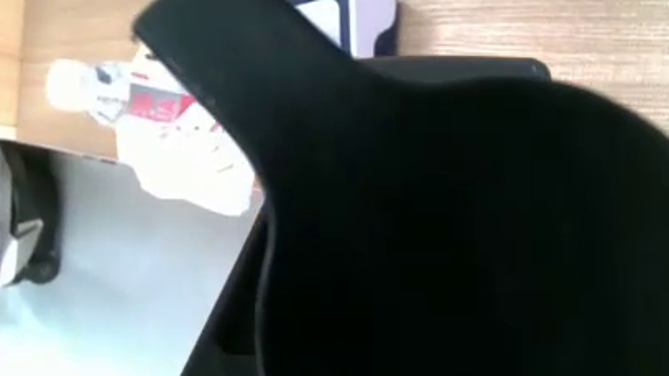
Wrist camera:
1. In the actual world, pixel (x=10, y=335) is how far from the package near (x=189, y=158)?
That's roughly 228.0 cm.
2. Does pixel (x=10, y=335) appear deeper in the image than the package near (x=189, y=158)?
Yep.
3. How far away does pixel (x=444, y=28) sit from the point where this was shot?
Its depth is about 44.3 cm.
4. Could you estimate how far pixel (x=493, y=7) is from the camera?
It's roughly 41.8 cm from the lens.
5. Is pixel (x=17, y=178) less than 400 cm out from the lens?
Yep.
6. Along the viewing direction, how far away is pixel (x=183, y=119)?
About 48.1 cm from the camera.
